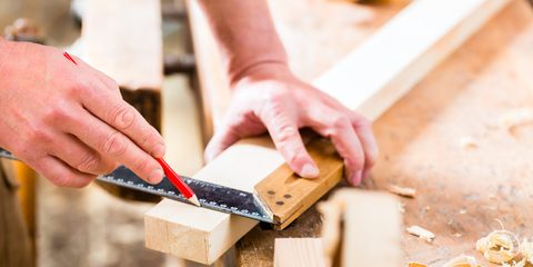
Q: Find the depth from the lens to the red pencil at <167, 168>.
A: Depth: 34.5 in.
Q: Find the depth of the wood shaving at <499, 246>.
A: Depth: 35.5 in.
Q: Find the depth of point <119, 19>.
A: Depth: 49.6 in.
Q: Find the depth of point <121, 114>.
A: Depth: 33.0 in.
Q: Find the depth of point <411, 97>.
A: Depth: 46.2 in.
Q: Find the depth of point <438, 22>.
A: Depth: 48.5 in.
